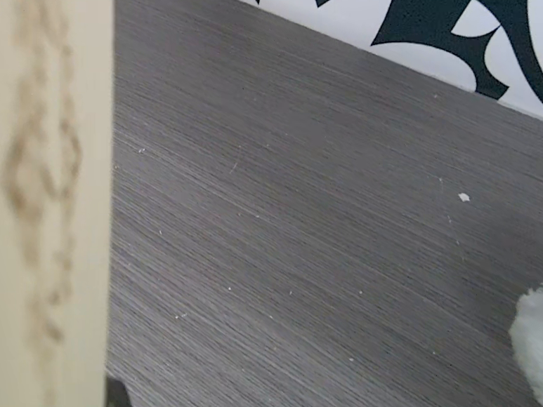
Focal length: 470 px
How much more depth does the spot at pixel (399,79) have than the spot at pixel (220,358)?
15.3 cm.

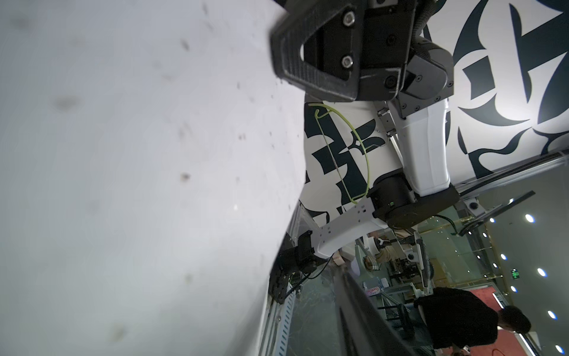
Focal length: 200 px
How much more depth does the spot at pixel (325,211) have than the spot at pixel (332,312)?
15.0 cm.

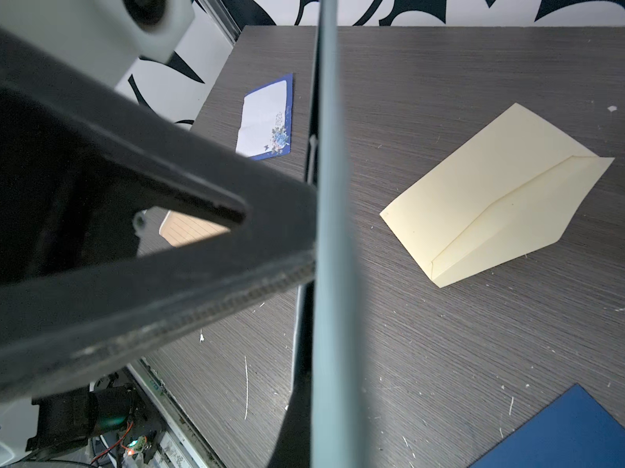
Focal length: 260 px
How much more depth does the spot at pixel (415,76) have than the spot at pixel (543,121)?
9.9 cm.

